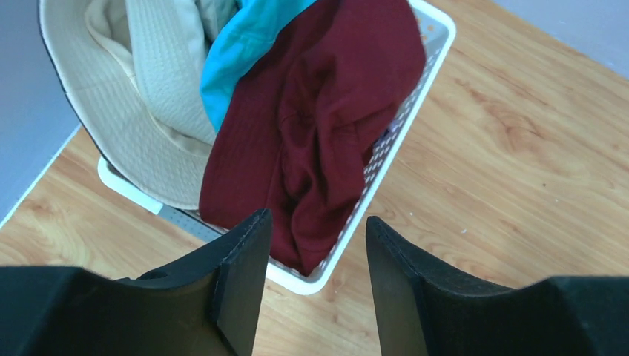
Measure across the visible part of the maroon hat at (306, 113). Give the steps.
True span ≈ 11.3 cm
Edge pixels: (241, 80), (371, 146)
Apparent span = √((371 - 241)² + (146 - 80)²) = 146 px
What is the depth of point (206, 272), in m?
0.076
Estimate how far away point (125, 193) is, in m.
0.251
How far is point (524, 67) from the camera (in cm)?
40.7
